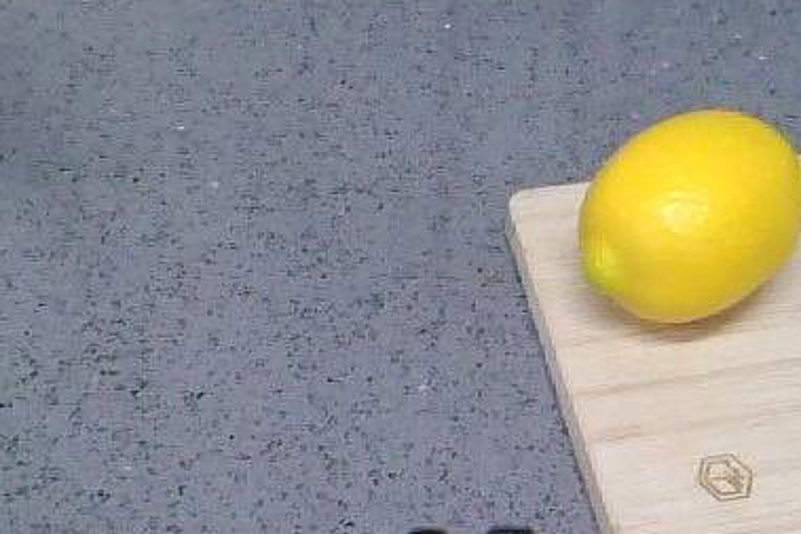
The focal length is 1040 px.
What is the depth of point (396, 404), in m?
0.36
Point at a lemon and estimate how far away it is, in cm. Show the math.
Pixel: (694, 212)
Edges: (611, 296), (777, 131)
Size in pixels = sqrt((777 - 611)^2 + (296 - 131)^2) = 234 px
Real size: about 7.7 cm
Distance = focal length * real size / size in pixels = 1040 * 7.7 / 234 = 34.2 cm
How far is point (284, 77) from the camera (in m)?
0.48
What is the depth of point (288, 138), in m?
0.45
